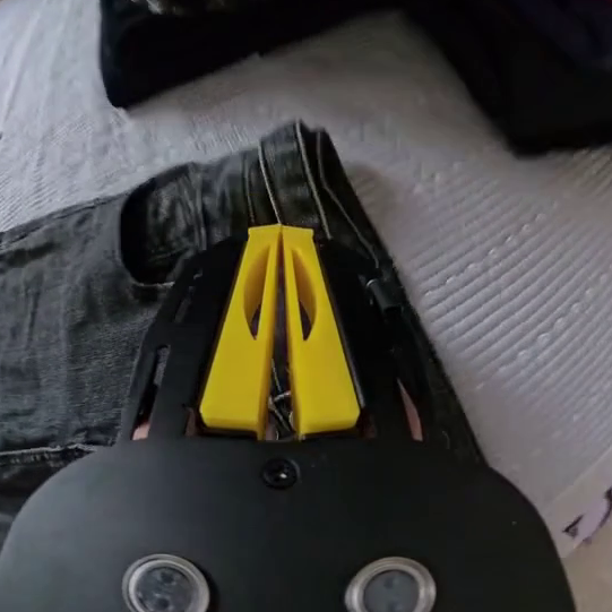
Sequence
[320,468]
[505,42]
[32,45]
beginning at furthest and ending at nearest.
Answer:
[32,45] → [505,42] → [320,468]

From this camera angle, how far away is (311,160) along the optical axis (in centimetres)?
17.7

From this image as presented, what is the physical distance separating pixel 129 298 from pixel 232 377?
17.7 centimetres

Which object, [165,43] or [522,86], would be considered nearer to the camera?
[522,86]

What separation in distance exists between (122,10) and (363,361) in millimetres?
371

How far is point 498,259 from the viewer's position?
0.666 ft

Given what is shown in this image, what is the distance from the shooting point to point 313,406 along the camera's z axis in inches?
2.72

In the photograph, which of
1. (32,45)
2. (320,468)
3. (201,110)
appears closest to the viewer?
(320,468)

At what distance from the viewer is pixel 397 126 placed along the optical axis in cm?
22.5

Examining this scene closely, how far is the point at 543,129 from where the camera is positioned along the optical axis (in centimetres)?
17.5

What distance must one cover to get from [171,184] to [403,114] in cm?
20.1

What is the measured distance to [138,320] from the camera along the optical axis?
208 mm

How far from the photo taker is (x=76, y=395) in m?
0.206

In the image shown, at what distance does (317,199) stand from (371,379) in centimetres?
13.8

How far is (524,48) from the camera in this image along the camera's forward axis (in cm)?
13.9

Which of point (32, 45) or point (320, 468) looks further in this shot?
point (32, 45)

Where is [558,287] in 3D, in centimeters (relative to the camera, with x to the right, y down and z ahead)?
(18.6, -0.2, 19.4)

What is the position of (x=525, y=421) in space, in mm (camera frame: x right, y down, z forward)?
(150, 89, 189)

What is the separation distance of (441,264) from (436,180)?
6.5 cm

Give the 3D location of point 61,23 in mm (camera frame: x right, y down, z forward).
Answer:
(-516, -545, 347)

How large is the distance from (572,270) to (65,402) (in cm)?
40.1

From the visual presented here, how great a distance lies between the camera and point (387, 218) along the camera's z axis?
216mm

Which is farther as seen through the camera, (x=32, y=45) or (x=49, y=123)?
(x=32, y=45)
